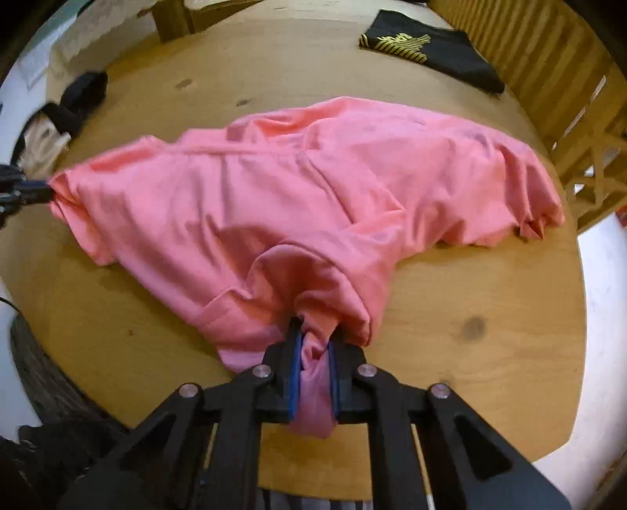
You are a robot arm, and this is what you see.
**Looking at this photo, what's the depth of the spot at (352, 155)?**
Roughly 129 mm.

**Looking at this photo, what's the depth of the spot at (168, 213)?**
Roughly 121 mm.

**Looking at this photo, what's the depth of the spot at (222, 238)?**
Roughly 118 mm.

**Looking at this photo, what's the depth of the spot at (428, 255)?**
Roughly 150 mm.

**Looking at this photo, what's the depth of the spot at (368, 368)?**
Roughly 78 mm.

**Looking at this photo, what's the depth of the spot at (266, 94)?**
Roughly 204 mm.

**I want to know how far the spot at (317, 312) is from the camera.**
Roughly 101 mm.

